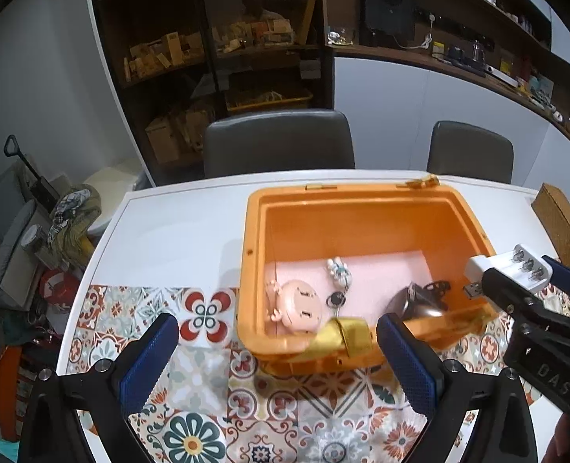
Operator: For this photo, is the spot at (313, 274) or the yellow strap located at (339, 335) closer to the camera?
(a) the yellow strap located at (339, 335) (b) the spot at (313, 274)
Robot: (a) the yellow strap located at (339, 335)
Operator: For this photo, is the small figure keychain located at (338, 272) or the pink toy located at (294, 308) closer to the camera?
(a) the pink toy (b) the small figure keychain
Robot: (a) the pink toy
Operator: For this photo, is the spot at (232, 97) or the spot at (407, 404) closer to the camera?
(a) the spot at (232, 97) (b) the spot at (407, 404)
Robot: (b) the spot at (407, 404)
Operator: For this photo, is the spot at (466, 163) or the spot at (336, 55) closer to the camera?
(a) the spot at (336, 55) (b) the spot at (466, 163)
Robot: (b) the spot at (466, 163)
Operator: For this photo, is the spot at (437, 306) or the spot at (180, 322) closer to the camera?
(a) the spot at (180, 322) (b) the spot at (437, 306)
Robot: (b) the spot at (437, 306)
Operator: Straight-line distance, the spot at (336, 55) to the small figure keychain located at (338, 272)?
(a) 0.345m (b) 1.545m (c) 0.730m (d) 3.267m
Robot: (c) 0.730m
